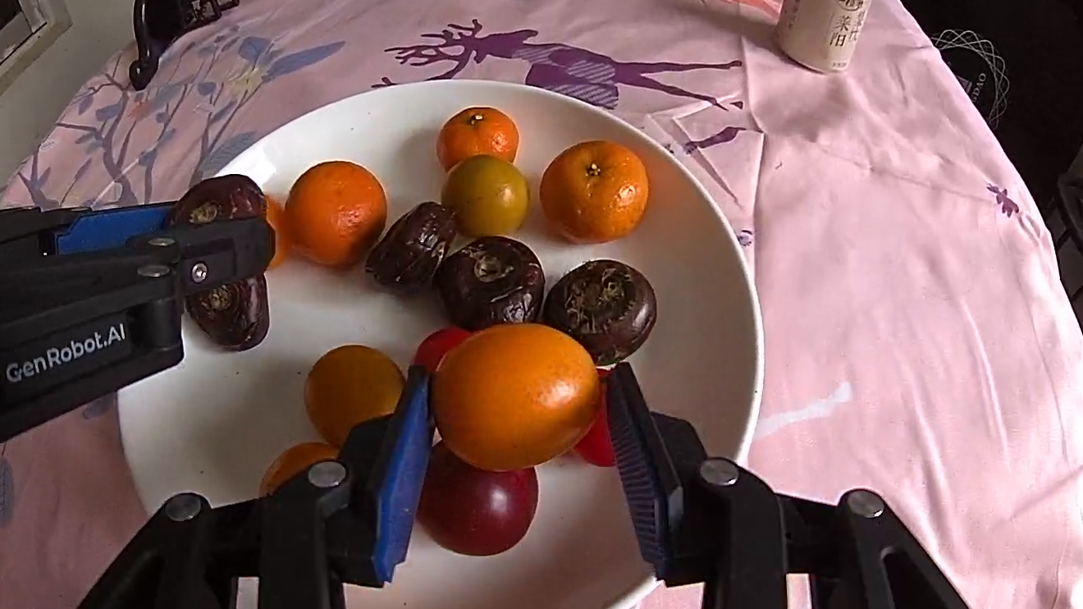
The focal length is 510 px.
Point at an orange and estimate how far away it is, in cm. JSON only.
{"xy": [515, 394], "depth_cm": 10.5}
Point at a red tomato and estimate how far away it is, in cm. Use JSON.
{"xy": [597, 457], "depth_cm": 15.0}
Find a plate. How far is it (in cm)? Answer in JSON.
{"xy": [205, 423], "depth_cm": 16.6}
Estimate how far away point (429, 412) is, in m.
0.11
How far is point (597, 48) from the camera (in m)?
0.32
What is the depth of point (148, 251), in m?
0.09
